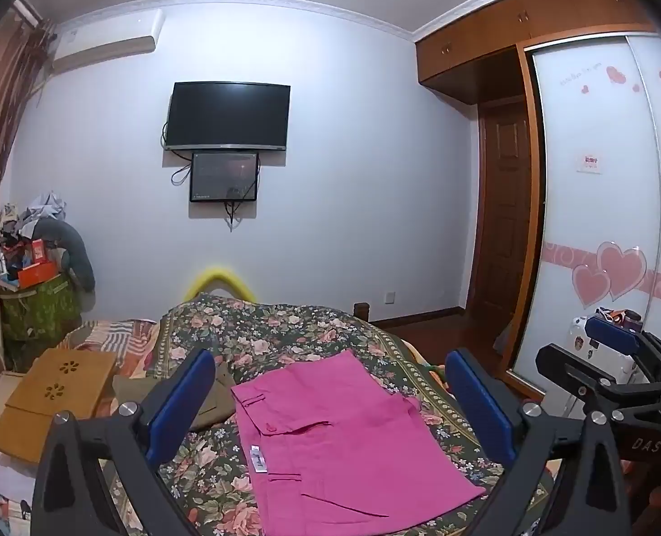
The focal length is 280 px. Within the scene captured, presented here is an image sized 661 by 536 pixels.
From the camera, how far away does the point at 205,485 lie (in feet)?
0.917

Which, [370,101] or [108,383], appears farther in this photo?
[370,101]

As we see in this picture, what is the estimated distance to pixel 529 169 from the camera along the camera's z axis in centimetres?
171.0

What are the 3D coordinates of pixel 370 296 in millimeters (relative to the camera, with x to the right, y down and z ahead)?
(312, 222, 2137)

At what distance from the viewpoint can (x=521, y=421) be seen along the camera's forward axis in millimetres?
63

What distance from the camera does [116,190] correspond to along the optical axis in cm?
126.8

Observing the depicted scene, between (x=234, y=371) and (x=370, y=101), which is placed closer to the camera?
(x=234, y=371)

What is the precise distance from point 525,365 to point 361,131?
1878 mm

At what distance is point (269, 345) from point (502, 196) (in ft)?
7.369

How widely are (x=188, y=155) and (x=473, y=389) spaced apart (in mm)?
1759

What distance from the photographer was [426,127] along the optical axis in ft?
6.570

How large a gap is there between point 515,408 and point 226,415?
577mm

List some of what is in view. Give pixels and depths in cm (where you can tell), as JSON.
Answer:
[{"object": "pink pants", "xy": [342, 441], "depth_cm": 41.5}, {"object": "olive garment", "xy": [211, 395]}, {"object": "cluttered green bin", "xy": [35, 305]}, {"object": "floral bedspread", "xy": [283, 333], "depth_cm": 87.7}, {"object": "wooden lap table", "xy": [58, 395]}]

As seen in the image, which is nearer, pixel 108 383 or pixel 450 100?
pixel 108 383

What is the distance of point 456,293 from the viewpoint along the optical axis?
2.566m

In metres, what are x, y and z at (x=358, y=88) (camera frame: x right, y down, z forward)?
(0.207, -1.310, 1.709)

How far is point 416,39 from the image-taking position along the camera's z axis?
5.648 feet

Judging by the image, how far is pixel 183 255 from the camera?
1.531m
